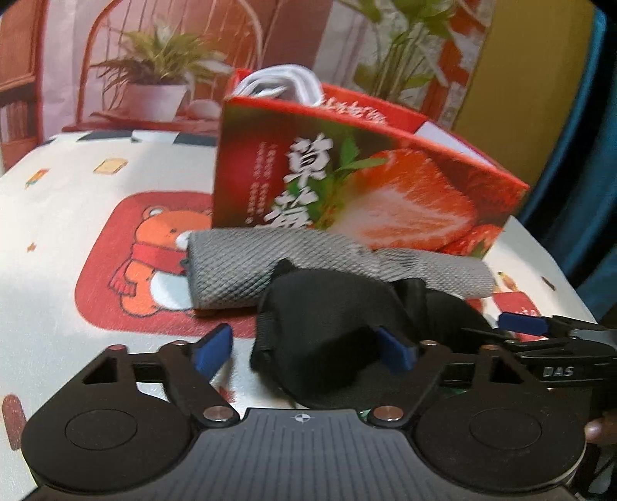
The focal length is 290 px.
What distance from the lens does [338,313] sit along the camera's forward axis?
0.14 metres

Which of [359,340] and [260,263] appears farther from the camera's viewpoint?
[260,263]

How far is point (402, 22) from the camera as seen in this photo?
1.397 feet

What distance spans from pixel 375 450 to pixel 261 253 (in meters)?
0.15

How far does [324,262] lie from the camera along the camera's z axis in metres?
0.19

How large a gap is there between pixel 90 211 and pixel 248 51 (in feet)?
1.45

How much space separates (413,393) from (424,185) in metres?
0.18

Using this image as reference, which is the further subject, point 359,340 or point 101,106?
point 101,106

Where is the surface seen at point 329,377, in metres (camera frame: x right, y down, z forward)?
(0.013, 0.059, 0.133)

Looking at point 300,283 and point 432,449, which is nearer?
point 432,449

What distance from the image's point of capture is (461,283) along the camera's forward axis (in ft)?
0.69

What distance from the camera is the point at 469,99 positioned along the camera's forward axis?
1.808ft

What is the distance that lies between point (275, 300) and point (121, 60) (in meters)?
0.61

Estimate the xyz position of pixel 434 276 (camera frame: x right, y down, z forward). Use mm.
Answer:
(103, 15, 207)

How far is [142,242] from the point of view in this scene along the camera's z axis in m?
0.21

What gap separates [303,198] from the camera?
19.7 cm

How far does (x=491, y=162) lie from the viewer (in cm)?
26.3

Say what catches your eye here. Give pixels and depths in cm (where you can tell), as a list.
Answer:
- tablecloth [58, 239]: 18.3 cm
- black eye mask [328, 332]: 13.7 cm
- red strawberry-print box [347, 185]: 19.5 cm
- dark curtain [590, 193]
- rolled grey towel [270, 266]: 18.2 cm
- white cloth [278, 83]: 16.7 cm
